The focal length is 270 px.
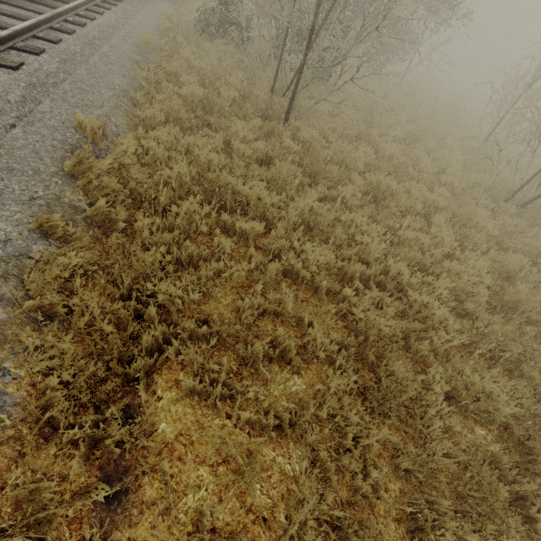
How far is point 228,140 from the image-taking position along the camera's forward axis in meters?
6.31

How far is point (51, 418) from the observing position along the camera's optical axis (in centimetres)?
225

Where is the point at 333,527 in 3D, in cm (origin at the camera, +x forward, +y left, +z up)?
(238, -55, -226)

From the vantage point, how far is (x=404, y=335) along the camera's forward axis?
159 inches

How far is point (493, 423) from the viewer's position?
11.1 feet

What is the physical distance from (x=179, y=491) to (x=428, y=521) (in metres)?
2.34

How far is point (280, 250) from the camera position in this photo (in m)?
4.33

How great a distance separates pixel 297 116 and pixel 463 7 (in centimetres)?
1400

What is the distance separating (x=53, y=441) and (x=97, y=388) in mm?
432

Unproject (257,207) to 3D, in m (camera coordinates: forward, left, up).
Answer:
(4.79, 0.23, 1.11)

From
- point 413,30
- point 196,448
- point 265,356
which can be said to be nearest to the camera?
point 196,448

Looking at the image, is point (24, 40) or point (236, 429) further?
point (24, 40)

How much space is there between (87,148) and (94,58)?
478 cm

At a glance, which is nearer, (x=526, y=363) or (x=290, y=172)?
(x=526, y=363)

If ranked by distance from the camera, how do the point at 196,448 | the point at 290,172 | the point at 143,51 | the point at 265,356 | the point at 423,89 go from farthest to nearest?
1. the point at 423,89
2. the point at 143,51
3. the point at 290,172
4. the point at 265,356
5. the point at 196,448

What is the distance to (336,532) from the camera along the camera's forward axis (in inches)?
88.4

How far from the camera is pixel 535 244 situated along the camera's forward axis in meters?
6.29

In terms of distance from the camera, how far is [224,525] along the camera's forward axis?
2227mm

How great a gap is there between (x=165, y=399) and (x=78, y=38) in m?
8.82

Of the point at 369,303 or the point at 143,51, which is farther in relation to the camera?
the point at 143,51

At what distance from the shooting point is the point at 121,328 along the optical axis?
3021 millimetres

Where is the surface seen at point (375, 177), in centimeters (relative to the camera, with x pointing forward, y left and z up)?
(671, -261, 230)
